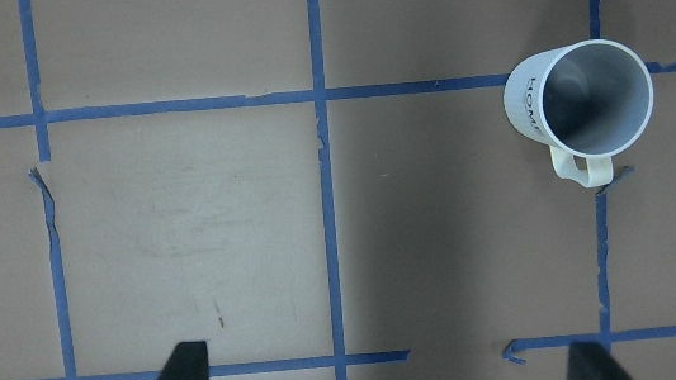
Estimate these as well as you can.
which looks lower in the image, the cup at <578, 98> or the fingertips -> the fingertips
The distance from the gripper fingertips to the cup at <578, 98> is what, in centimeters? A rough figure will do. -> approx 40cm
